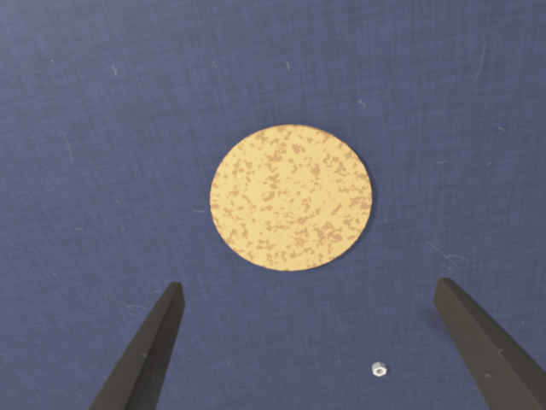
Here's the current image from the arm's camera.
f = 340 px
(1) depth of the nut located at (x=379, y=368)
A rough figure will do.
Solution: roughly 276 millimetres
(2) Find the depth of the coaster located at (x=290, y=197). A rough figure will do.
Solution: roughly 207 millimetres
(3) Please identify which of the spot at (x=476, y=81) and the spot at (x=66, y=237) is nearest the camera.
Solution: the spot at (x=476, y=81)
